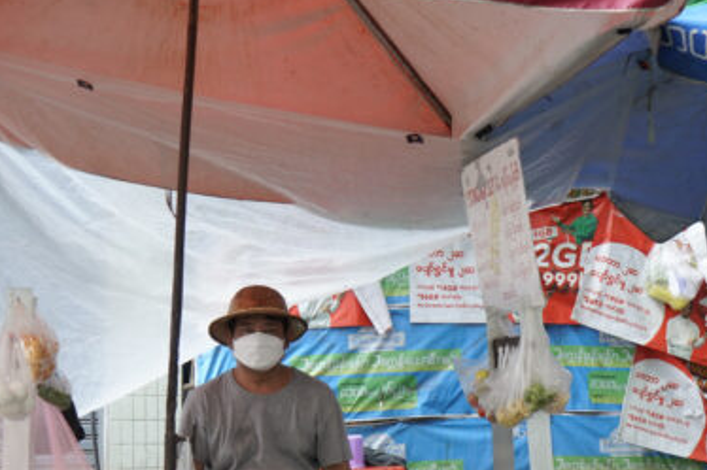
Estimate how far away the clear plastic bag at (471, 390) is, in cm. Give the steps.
Opposite edges: (480, 360), (479, 416)
True size ≈ 24.1 cm
Apparent size = sqrt((480 - 479)^2 + (416 - 360)^2) = 56 px
Focal length ≈ 1240 px
Depth = focal length * true size / apparent size = 1240 * 24.1 / 56 = 533.6 cm
